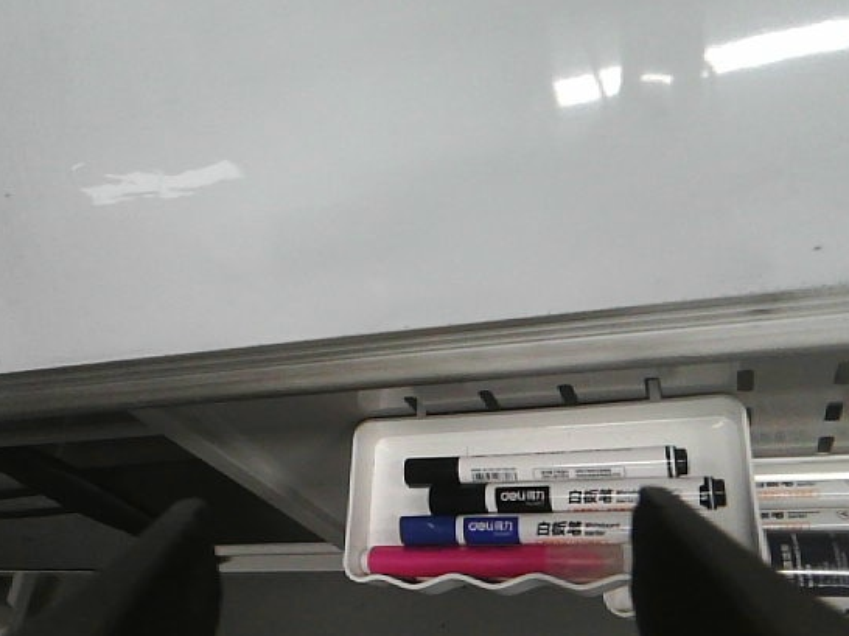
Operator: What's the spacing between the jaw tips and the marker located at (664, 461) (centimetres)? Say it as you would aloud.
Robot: twenty-eight centimetres
